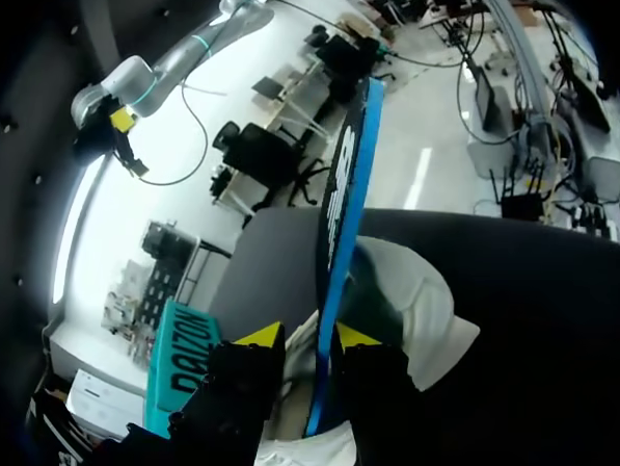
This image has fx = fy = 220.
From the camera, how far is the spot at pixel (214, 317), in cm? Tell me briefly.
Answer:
The depth of the spot at pixel (214, 317) is 59.0 cm.
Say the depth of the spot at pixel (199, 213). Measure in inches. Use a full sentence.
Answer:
In this image, the depth of the spot at pixel (199, 213) is roughly 102.1 in.
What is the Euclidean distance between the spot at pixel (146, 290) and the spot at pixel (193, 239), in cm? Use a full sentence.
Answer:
In the real scene, the spot at pixel (146, 290) and the spot at pixel (193, 239) are separated by 88.4 cm, point to point.
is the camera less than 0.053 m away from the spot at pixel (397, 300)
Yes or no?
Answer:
no
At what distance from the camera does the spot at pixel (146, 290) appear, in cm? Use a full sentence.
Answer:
The range from the camera to the spot at pixel (146, 290) is 201.8 cm.
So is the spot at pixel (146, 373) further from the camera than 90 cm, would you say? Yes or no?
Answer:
yes
